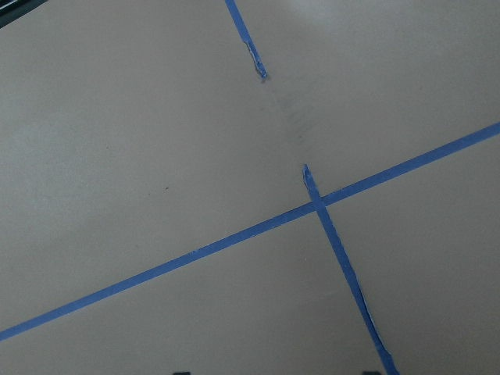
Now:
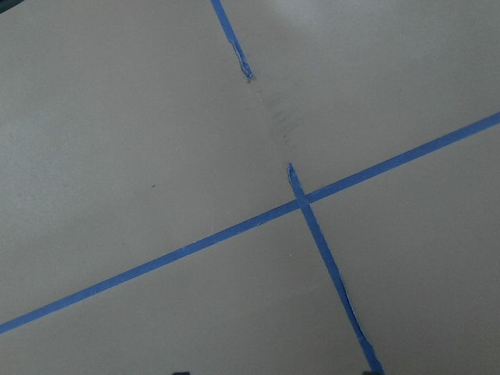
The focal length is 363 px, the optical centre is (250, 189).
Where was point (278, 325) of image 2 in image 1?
[293, 331]
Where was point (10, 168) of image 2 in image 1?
[27, 170]
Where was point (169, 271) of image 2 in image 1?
[182, 274]
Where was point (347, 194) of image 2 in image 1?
[365, 197]
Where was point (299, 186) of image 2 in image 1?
[315, 188]
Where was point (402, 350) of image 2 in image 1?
[423, 360]
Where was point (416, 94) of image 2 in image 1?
[438, 93]
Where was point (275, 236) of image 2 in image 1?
[290, 239]
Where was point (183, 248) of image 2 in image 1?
[196, 251]
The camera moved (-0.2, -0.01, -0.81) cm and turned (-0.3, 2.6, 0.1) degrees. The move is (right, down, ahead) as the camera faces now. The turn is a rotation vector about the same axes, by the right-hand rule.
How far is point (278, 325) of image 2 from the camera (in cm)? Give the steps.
In image 1: (293, 331)
Lens distortion: small
With the camera's turn undone = (293, 331) rotated by (0.3, -2.6, -0.1) degrees = (277, 328)
Disparity in y = 328 - 325 = 3 px, too small to triangulate
Depth by eye: about 35.5 cm
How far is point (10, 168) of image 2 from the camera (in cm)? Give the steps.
In image 1: (27, 170)
Lens distortion: small
With the camera's turn undone = (27, 170) rotated by (0.3, -2.6, -0.1) degrees = (4, 168)
Disparity in x = 4 - 10 = -6 px, too small to triangulate
Depth by eye: about 44.6 cm
